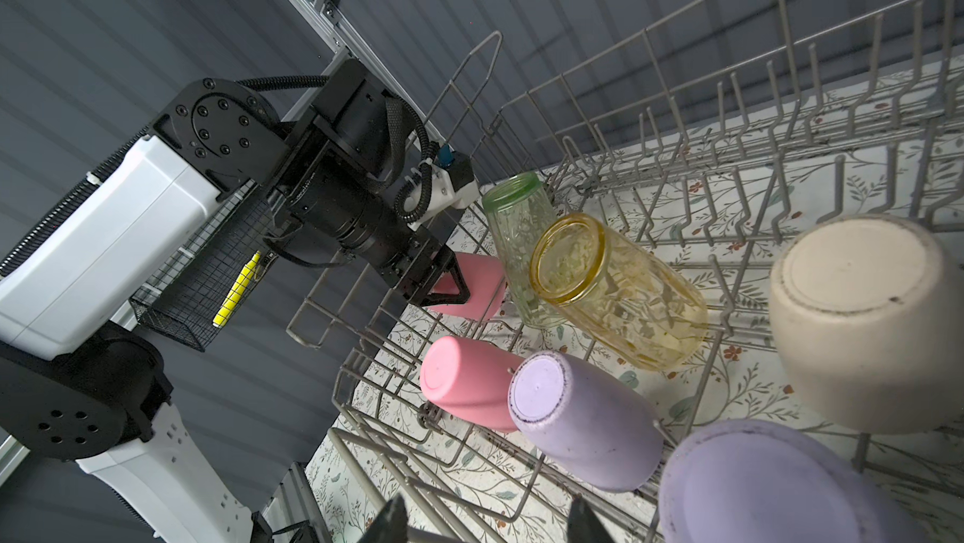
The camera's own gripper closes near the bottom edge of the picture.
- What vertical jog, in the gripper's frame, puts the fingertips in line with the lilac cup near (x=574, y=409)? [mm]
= down: 56
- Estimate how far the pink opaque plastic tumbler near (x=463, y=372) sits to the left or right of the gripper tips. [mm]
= left: 17
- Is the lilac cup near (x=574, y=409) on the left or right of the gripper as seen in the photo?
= right
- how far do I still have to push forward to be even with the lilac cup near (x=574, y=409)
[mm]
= 102
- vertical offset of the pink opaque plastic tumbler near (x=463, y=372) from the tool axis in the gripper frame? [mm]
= down: 98
